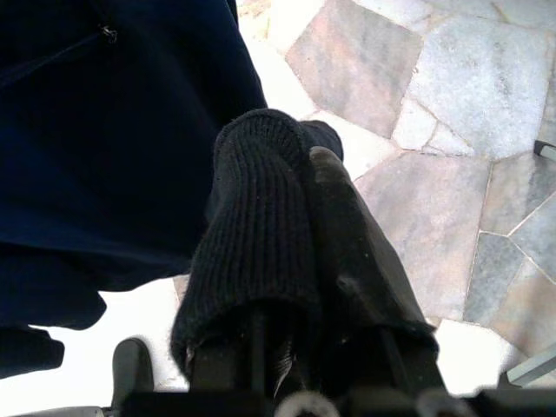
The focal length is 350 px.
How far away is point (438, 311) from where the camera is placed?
65.7 centimetres

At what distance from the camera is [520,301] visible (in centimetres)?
65.1

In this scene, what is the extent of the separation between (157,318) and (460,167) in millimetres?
672

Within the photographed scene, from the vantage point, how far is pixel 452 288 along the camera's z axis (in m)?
0.664

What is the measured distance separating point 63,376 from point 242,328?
2.540 ft

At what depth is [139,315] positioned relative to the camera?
0.685 meters

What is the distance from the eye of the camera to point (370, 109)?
2.476 ft

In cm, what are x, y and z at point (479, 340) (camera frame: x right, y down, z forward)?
(36.7, 24.9, 64.0)

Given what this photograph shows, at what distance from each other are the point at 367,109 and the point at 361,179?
0.518ft

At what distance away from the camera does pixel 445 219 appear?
0.694m

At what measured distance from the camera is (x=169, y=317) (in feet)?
2.228

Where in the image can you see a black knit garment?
(252, 251)

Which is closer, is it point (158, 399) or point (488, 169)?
point (158, 399)

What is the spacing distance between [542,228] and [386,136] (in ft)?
1.133

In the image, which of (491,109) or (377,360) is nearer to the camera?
(377,360)

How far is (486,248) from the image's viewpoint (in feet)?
2.220

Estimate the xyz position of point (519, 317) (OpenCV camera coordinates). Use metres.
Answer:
(0.442, 0.208, 0.645)
